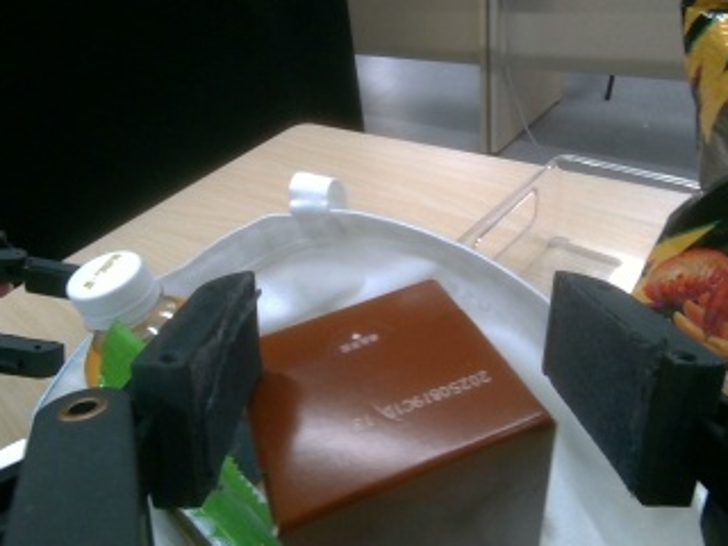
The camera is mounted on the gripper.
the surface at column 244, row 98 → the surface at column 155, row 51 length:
1.0 feet.
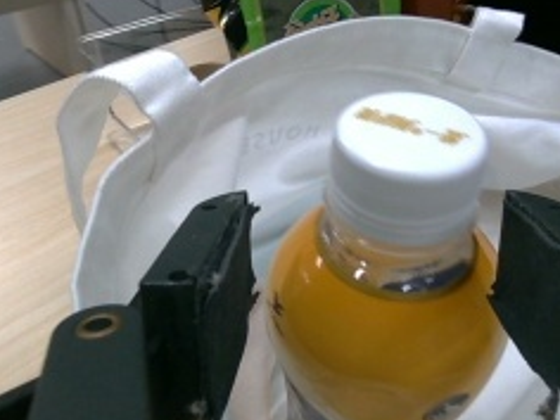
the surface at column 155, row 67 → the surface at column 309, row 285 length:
0.3 feet.
